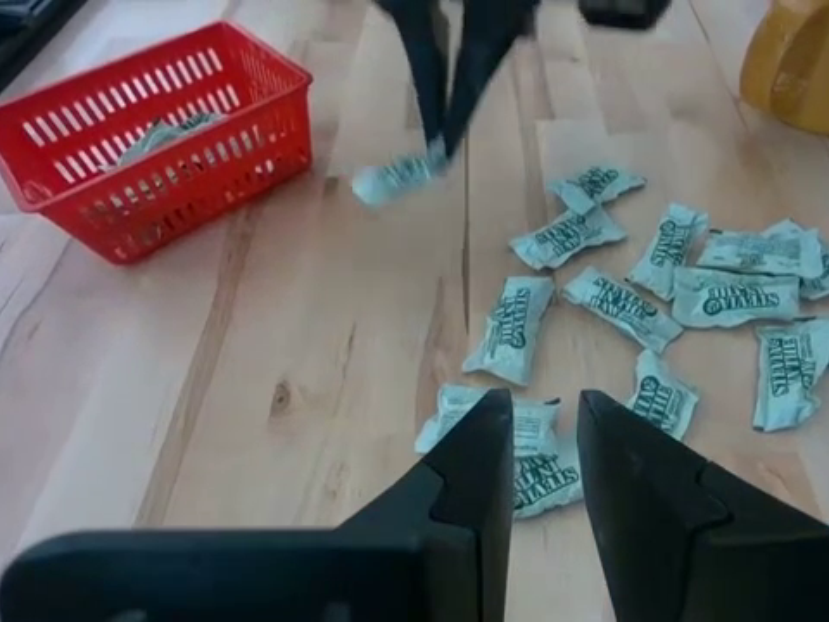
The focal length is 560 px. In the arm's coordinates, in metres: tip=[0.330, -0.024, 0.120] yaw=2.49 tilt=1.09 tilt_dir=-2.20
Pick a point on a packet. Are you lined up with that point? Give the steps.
Packet: at (596, 292)
Spot straight below the gripper: (537, 592)
Error right in the picture ≈ 0.033 m
Error up in the picture ≈ 0.126 m
Picture right, in the arm's axes = (cos(yaw), sin(yaw)) = (cos(2.49), sin(2.49)) = (-0.795, 0.606)
Picture up, in the arm's axes = (-sin(yaw), cos(yaw)) = (-0.606, -0.795)
Move = error right × picture right + error up × picture up = 0.033 × (-0.795, 0.606) + 0.126 × (-0.606, -0.795) = (-0.103, -0.080) m
New position = tip + move = (0.330, -0.024) + (-0.103, -0.080) = (0.227, -0.104) m
Length of the move = √((-0.103)² + (-0.080)²) = 0.130 m
Lined up (within 0.02 m)? 0.130 ≥ 0.02, so no
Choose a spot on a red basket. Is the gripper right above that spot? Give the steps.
Red basket: at (59, 132)
Spot straight below the gripper: (537, 592)
Error right in the picture ≈ -0.269 m
Error up in the picture ≈ 0.237 m
Picture right, in the arm's axes = (cos(yaw), sin(yaw)) = (cos(2.49), sin(2.49)) = (-0.795, 0.606)
Picture up, in the arm's axes = (-sin(yaw), cos(yaw)) = (-0.606, -0.795)
Move = error right × picture right + error up × picture up = -0.269 × (-0.795, 0.606) + 0.237 × (-0.606, -0.795) = (0.070, -0.351) m
New position = tip + move = (0.330, -0.024) + (0.070, -0.351) = (0.400, -0.375) m
Length of the move = √(0.070² + (-0.351)²) = 0.358 m
Lined up (within 0.02 m)? 0.358 ≥ 0.02, so no
